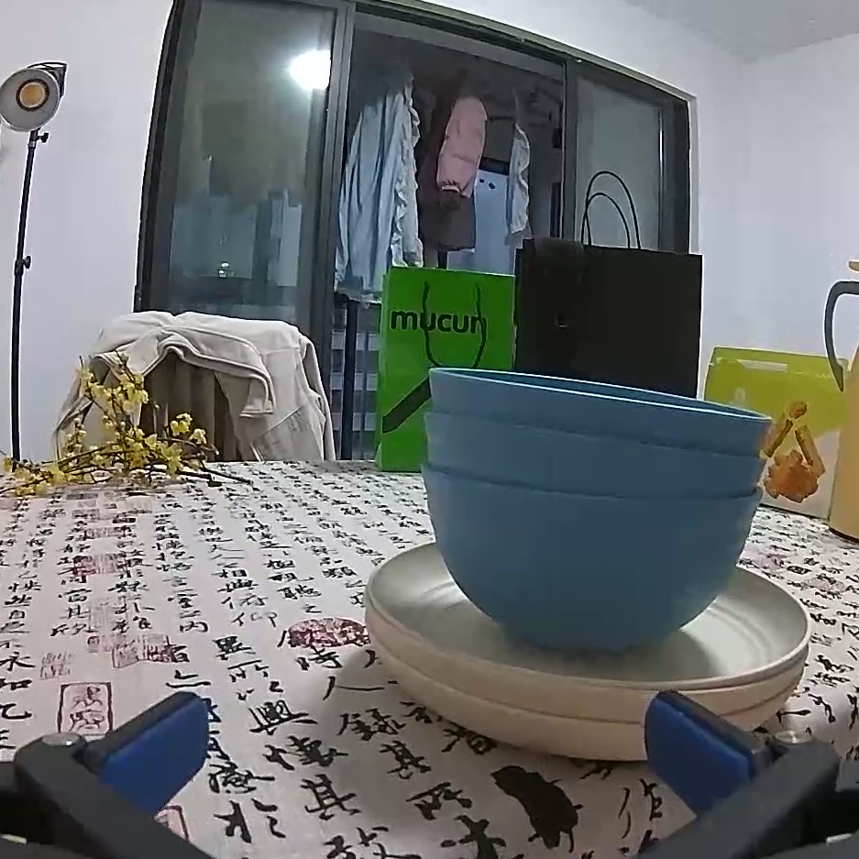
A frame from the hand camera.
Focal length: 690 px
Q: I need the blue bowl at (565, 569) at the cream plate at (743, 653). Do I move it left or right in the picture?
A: Right.
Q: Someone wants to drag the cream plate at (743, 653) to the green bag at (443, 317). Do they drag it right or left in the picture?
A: Left.
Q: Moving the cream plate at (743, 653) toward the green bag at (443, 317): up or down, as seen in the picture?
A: Up.
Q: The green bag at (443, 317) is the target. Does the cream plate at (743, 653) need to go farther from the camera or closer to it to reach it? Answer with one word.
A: Farther.
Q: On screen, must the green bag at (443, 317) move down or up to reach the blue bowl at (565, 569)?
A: Down.
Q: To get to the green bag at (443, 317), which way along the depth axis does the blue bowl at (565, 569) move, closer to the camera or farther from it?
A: Farther.
